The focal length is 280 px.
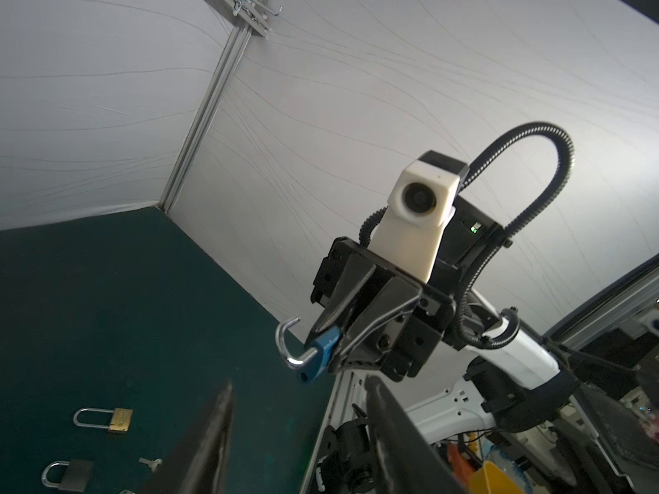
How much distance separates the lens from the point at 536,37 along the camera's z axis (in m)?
0.57

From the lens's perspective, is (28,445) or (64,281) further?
(64,281)

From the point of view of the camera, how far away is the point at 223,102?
751mm

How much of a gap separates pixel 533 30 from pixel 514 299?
0.52 m

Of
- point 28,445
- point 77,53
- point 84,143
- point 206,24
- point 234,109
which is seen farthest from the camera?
point 234,109

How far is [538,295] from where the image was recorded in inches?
27.03

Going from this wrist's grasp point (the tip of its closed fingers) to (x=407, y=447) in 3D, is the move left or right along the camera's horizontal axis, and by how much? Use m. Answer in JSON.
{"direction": "right", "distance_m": 0.029}

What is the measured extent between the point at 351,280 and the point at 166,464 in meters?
0.15

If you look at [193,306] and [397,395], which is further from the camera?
[397,395]

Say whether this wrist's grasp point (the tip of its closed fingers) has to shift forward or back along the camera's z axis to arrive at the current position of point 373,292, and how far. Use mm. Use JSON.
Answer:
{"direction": "forward", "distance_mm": 115}

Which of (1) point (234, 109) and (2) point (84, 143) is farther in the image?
(1) point (234, 109)

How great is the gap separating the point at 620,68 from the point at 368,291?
2.283 feet

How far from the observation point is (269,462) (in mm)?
511

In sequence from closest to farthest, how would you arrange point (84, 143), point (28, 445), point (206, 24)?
1. point (28, 445)
2. point (84, 143)
3. point (206, 24)

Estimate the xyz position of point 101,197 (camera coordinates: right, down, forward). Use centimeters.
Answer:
(-58.1, -11.7, 63.8)

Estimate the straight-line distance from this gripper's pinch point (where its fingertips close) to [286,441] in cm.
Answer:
56.7

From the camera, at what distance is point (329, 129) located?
703 millimetres

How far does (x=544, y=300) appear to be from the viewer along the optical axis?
68.7cm

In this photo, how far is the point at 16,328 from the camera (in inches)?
15.26

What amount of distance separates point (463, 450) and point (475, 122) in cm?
78.7

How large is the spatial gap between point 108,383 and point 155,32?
2.010ft

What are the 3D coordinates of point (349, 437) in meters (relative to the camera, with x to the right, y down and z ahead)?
(0.033, 0.324, 0.526)

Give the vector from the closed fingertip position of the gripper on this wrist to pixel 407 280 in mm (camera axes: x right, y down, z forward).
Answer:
(66, -26, 110)

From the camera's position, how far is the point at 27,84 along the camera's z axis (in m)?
0.38

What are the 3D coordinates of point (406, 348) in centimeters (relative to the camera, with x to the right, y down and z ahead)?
(5.5, 6.9, 21.4)

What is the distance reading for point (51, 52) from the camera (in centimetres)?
37.7

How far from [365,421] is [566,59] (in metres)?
0.75
